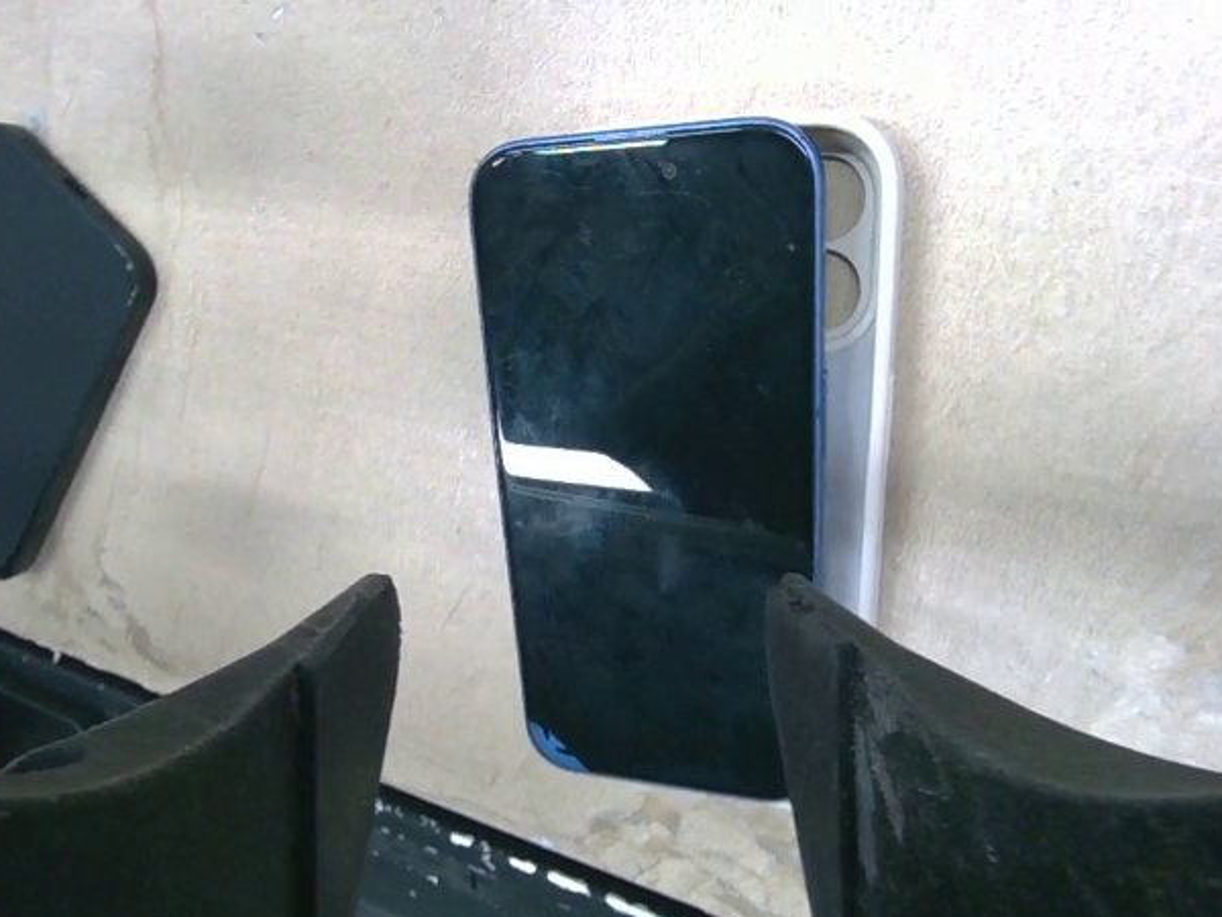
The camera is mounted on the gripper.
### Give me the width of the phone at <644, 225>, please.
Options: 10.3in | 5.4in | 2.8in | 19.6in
2.8in

